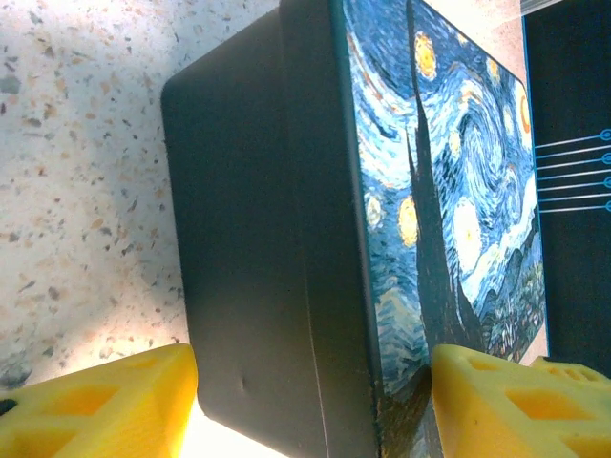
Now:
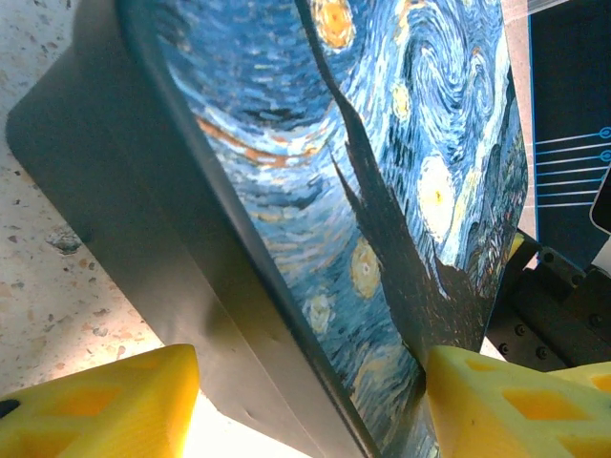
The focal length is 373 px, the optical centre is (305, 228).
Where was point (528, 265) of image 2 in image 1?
hidden
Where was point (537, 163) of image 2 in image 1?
[537, 167]
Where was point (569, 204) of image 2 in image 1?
[572, 209]
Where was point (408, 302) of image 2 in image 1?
moved
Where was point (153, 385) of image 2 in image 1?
on the gripper
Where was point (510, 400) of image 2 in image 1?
on the gripper
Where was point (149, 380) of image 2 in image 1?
on the gripper
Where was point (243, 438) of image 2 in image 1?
out of view
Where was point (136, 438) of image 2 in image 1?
on the gripper
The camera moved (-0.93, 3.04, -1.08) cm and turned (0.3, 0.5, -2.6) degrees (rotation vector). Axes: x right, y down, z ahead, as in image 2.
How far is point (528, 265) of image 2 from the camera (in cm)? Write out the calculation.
In image 1: hidden, so can't triangulate
Estimated depth ≈ 21.8 cm
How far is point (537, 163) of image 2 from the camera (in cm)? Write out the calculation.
In image 1: (537, 167)
Lens distortion: small
Without the rotation = (537, 167) rotated by (-0.3, -0.5, 2.6) degrees = (535, 180)
Disparity in y = 180 - 163 = 17 px
Pixels from centre = 180 - 228 = -48 px
Depth = (focal length × move down - pixels from centre × move ahead) / disparity = (373 × 3.04 - (-48) × (-1.08)) / 17 = (1133.92 - 51.84) / 17 = 1082.08 / 17 = 63.7 cm
